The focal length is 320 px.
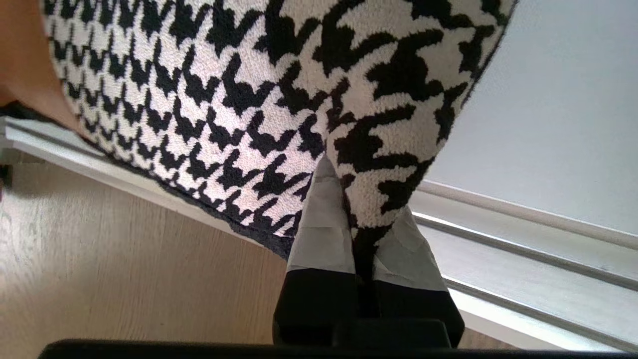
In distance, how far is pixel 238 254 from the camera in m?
0.381

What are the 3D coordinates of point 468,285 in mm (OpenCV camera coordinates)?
(134, 98, 286)

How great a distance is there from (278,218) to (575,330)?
270mm

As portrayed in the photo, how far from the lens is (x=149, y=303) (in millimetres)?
459

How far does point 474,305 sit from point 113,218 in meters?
0.476

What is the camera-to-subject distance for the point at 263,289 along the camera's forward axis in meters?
0.372

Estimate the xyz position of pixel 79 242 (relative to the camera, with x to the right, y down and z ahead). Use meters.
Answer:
(-0.380, 0.102, 0.499)

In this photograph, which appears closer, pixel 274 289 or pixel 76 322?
pixel 274 289

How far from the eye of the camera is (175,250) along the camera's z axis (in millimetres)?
422

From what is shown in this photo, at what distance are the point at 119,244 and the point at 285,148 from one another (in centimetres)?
42.8

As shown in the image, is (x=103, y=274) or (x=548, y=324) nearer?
(x=548, y=324)

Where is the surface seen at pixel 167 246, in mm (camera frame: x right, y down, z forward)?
(-205, 92, 427)

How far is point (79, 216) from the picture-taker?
489 mm

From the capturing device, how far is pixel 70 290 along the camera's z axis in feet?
1.740

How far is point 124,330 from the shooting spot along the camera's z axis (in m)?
0.494

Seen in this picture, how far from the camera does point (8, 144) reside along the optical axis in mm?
440

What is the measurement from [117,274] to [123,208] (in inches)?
4.37

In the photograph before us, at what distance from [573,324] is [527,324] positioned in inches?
1.31

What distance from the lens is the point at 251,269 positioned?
37.7cm

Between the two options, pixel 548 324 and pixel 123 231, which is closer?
pixel 548 324

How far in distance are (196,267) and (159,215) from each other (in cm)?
8.6
